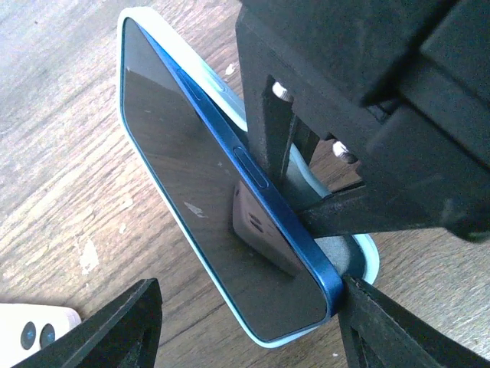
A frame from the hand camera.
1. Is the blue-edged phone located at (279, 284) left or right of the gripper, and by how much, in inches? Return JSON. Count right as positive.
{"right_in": 0.4}
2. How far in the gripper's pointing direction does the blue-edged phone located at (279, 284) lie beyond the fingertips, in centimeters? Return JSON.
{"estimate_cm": 0.8}
